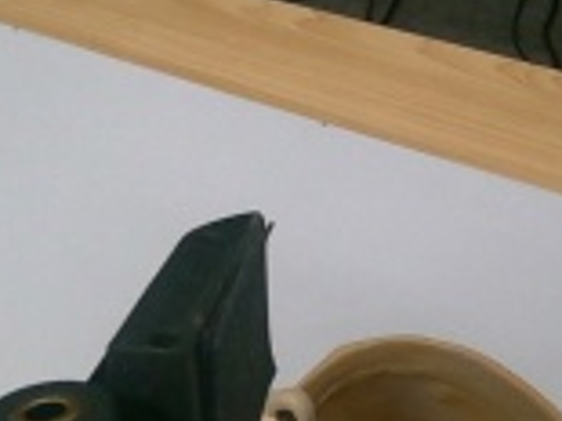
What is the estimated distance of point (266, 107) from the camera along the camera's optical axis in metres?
0.38

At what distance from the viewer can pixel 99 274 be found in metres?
0.33

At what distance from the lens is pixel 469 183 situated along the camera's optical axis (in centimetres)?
32.6

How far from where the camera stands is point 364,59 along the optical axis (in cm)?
42.6

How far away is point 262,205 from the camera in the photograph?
34.0cm

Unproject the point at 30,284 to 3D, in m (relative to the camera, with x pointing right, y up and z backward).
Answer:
(-0.100, -0.031, -0.332)

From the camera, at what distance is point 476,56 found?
1.363 feet

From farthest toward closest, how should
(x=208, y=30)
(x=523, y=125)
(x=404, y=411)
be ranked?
1. (x=208, y=30)
2. (x=523, y=125)
3. (x=404, y=411)

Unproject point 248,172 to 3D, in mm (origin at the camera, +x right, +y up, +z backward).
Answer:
(-13, 16, -354)

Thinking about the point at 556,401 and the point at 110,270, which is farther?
the point at 110,270

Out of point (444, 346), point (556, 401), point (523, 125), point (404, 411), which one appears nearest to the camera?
point (444, 346)

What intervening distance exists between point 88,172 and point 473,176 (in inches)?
6.81

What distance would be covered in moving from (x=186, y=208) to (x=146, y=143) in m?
0.05

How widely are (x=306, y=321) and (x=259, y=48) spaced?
7.87 inches

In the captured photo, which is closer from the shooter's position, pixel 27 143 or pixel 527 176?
pixel 527 176

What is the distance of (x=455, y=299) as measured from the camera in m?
0.29

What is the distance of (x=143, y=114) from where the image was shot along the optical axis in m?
0.39

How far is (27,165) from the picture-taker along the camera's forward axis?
1.255 ft

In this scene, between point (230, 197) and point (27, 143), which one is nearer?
point (230, 197)

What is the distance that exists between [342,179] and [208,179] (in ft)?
0.20

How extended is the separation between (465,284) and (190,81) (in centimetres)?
18.4

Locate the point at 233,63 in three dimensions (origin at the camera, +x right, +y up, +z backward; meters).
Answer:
(-0.024, 0.079, -0.441)
